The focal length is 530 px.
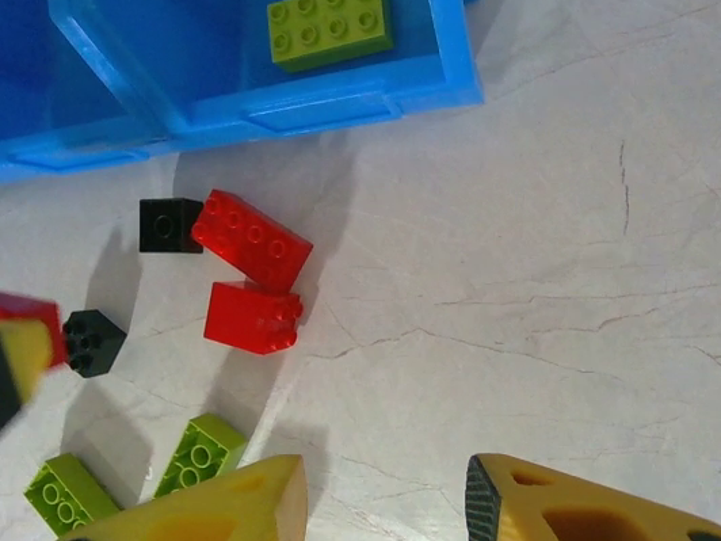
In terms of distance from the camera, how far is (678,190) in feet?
0.798

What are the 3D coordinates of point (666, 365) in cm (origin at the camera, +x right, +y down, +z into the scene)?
(14.4, 4.5, 24.4)

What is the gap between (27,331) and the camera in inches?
8.66

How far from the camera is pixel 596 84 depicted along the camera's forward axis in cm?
25.6

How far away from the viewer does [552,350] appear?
0.262 metres

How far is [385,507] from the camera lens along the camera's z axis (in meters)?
0.291

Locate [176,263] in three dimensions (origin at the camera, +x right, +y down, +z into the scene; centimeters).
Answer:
(-11.5, -0.4, 33.8)

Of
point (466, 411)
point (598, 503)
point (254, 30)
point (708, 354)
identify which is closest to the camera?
point (598, 503)

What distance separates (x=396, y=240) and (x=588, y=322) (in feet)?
0.349

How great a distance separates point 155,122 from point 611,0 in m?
0.231

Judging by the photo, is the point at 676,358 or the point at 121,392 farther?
the point at 121,392

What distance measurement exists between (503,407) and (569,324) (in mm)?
54

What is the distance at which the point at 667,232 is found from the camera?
9.63 inches

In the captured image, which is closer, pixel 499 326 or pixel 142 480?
pixel 499 326

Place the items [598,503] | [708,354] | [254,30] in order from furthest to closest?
[254,30], [708,354], [598,503]

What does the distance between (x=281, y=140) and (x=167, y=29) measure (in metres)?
0.081

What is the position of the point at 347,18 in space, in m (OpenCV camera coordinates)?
(-0.006, -0.131, 0.278)

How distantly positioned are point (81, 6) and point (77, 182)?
17.1 cm

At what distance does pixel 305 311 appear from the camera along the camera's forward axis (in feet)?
1.008

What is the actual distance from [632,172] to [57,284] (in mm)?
364

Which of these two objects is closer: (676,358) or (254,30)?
(676,358)

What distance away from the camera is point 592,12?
25.6 centimetres

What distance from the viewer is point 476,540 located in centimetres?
8.6
